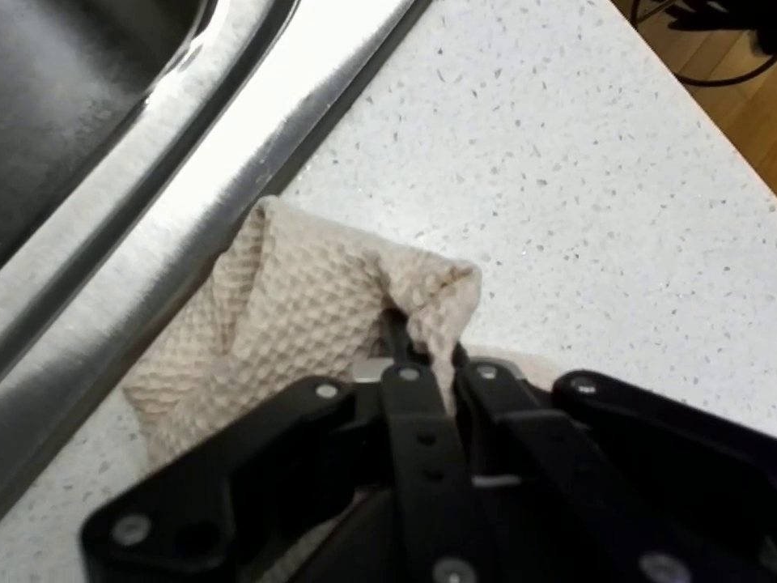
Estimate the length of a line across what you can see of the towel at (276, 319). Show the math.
Physical size ~ 10.1 cm
Edges: (151, 345), (480, 279)
Size in pixels = sqrt((480 - 151)**2 + (345 - 279)**2) = 336 px
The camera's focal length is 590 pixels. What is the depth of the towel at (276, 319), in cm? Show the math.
Depth = focal length * physical size / size in pixels = 590 * 10.1 / 336 = 17.7 cm
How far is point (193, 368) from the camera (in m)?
0.179
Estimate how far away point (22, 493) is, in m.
0.184
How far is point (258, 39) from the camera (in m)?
0.198
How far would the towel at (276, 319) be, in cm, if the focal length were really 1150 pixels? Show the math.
Depth = focal length * physical size / size in pixels = 1150 * 10.1 / 336 = 34.6 cm
